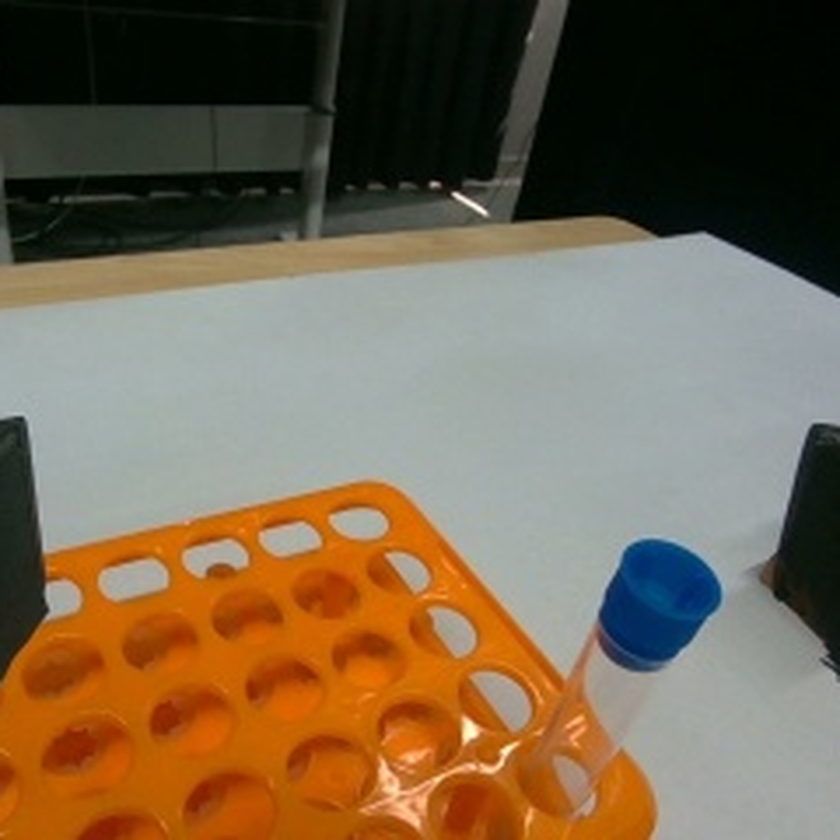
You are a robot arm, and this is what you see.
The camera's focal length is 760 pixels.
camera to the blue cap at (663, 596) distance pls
Depth: 125mm.
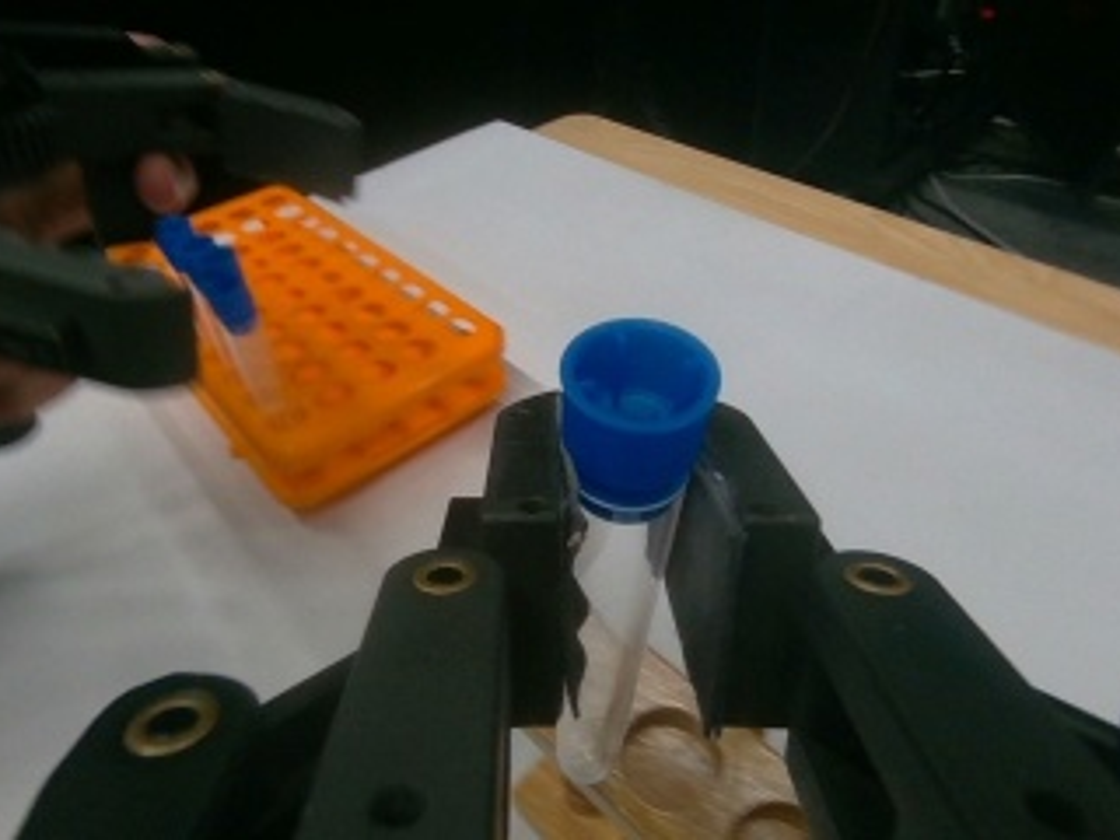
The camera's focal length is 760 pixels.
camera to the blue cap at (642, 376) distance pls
Depth: 72mm.
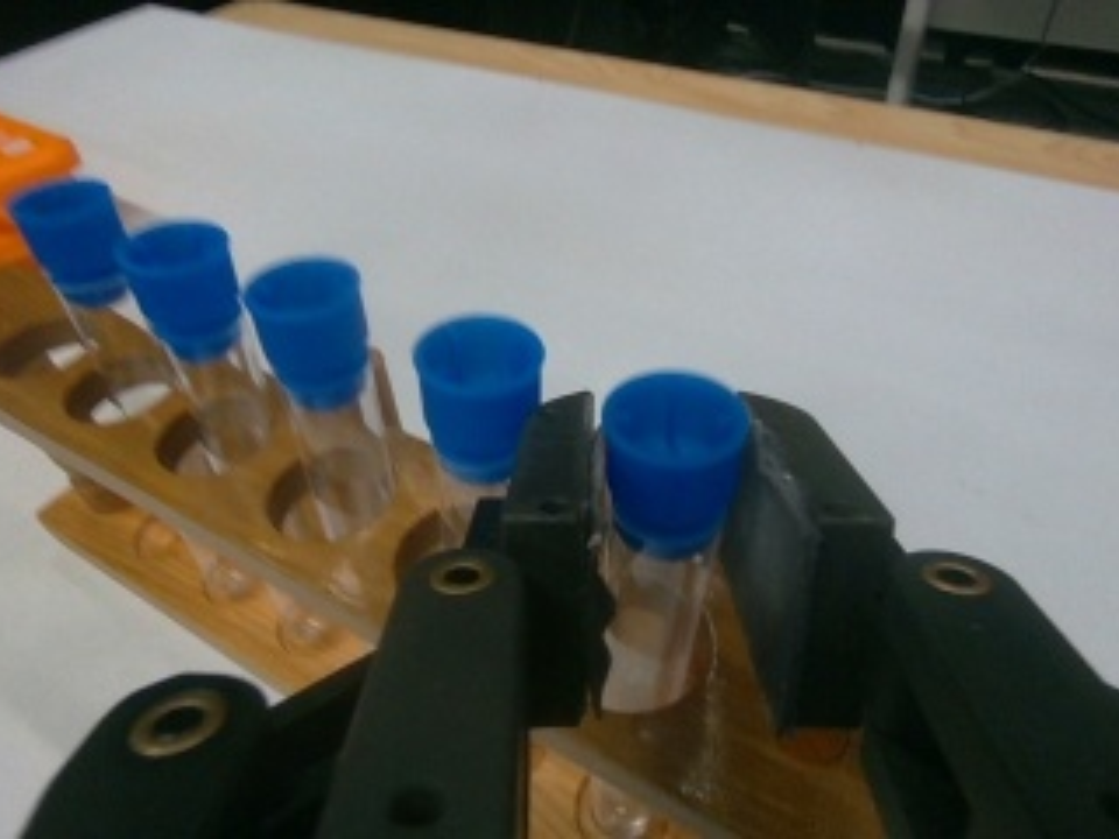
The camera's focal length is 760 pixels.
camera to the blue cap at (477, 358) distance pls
Depth: 86mm.
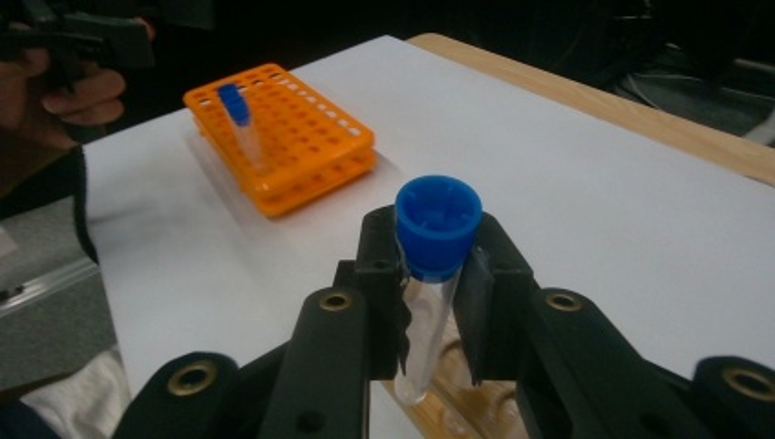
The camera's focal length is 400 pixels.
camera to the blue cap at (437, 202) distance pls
Depth: 80mm.
